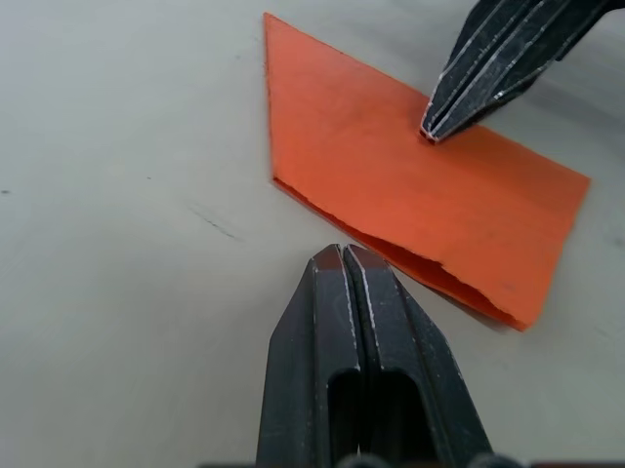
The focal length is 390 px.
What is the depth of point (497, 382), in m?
0.088
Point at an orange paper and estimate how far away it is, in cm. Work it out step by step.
Location: (472, 214)
Edge pixels: (270, 110), (558, 257)
Size in the image = sqrt((558 - 270)^2 + (257 - 110)^2) = 323 px
True size ≈ 9.7 cm
Distance from the camera = focal length * true size / size in the image = 390 * 9.7 / 323 = 11.7 cm
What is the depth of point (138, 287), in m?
0.094
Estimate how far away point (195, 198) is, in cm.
11.0
